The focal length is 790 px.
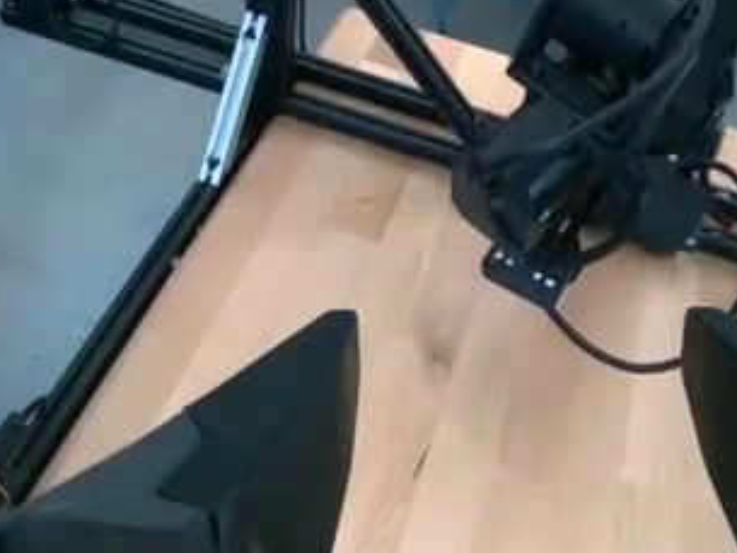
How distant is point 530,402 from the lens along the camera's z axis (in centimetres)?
60.7

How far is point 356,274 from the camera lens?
664 mm

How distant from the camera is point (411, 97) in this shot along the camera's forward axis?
2.530ft

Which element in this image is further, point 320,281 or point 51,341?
point 51,341

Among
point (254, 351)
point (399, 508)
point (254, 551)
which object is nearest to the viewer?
point (254, 551)

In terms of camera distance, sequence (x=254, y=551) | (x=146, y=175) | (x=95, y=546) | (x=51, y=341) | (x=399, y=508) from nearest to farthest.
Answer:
1. (x=95, y=546)
2. (x=254, y=551)
3. (x=399, y=508)
4. (x=51, y=341)
5. (x=146, y=175)

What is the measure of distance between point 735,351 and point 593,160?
1.227 ft

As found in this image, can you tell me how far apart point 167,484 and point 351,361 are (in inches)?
1.48

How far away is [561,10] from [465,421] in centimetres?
32.1

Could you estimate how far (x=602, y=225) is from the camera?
0.514m

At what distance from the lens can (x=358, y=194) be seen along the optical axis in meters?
0.715

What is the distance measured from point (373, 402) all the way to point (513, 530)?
136mm

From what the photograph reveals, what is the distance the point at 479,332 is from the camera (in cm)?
64.1

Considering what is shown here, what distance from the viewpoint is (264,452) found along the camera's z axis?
0.230 feet

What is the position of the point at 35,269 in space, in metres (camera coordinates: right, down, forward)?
(-0.669, -0.019, 1.652)

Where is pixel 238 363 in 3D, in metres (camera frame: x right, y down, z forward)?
(-0.096, 0.064, 0.607)

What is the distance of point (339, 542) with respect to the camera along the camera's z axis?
1.759 feet

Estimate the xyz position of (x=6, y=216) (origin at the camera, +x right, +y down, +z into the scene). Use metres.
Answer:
(-0.760, -0.132, 1.723)

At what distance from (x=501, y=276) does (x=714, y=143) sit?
24.1cm

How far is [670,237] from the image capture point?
49.7 cm

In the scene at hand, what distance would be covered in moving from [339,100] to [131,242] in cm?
105.7
